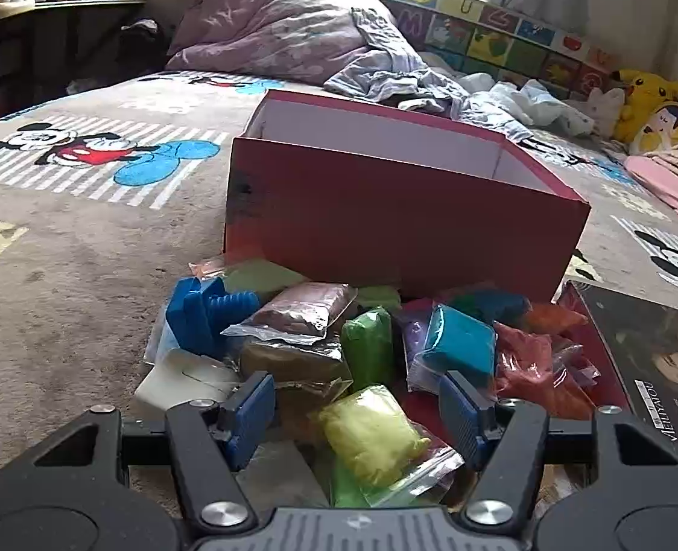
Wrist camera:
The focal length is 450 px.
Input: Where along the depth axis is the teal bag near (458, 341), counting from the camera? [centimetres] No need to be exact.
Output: 23 centimetres
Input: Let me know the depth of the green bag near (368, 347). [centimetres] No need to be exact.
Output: 23 centimetres
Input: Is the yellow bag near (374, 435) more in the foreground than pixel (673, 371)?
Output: Yes
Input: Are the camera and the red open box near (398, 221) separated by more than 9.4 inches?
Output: Yes
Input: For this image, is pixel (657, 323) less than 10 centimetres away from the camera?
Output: No
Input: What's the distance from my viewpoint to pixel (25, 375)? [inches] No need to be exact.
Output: 8 inches
